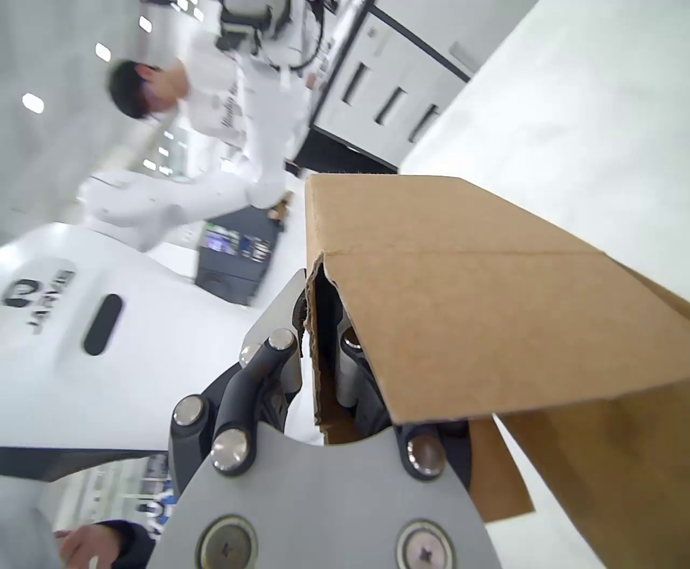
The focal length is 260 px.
**Need the closer of point (255, 220) and point (476, 183) to the camera.**
The closer one is point (476, 183).

**How far does the camera sit from point (69, 203)?**
Depth: 4068 mm.

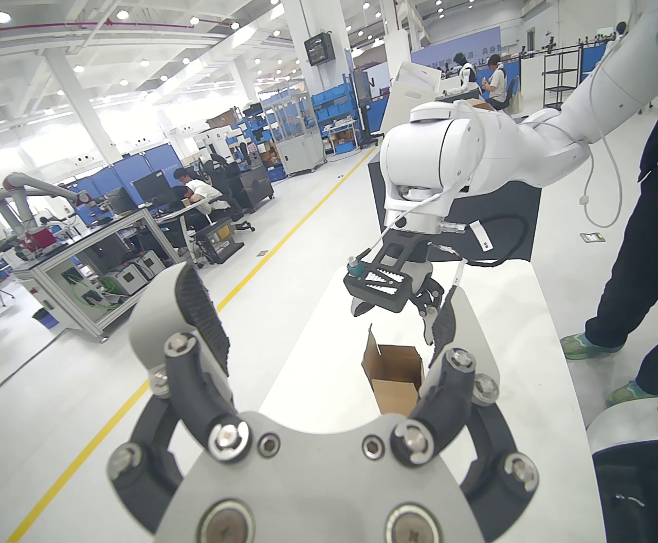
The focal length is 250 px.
**Need the closer of point (508, 233) and point (286, 166) to the camera.**
The closer one is point (508, 233).

**How far does the camera sit from point (293, 13)?**
Depth: 5432 mm.

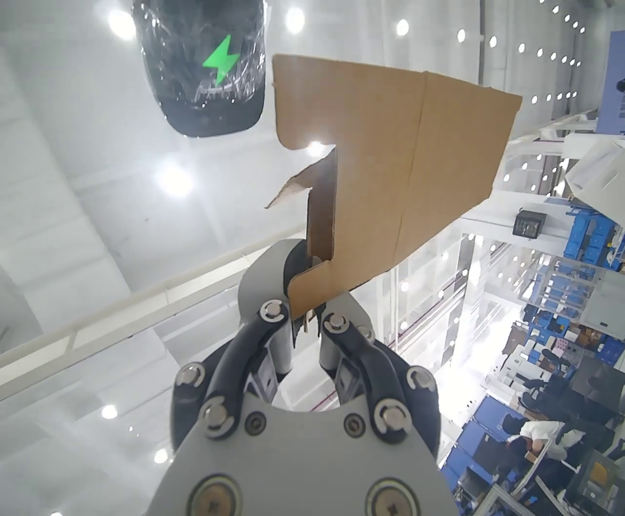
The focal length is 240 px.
**Need the closer of point (543, 96) and point (93, 130) to the camera.**
The closer one is point (93, 130).

**How far does the camera sit from point (257, 246)?**
Depth: 6781 mm.

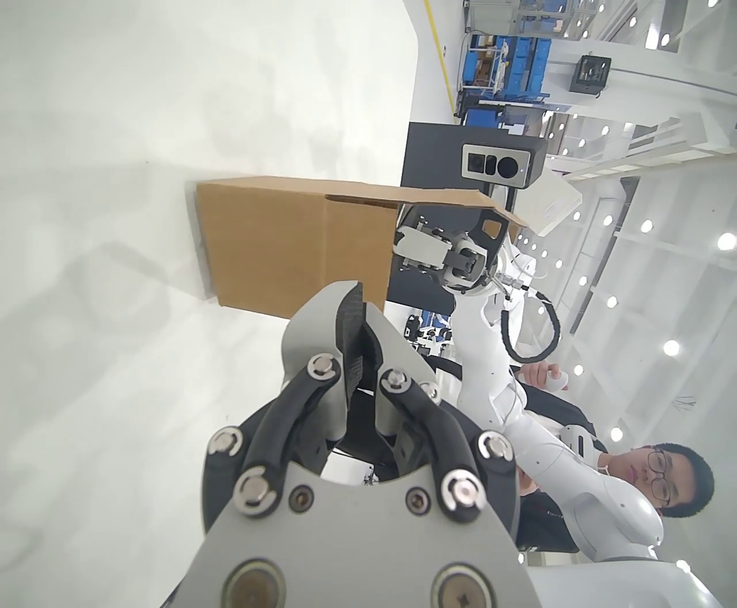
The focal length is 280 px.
**Need the closer of point (606, 536) and point (348, 103) to the camera.**
The closer one is point (348, 103).

**How far does the camera sit from point (474, 46)?**
Depth: 5387 mm.

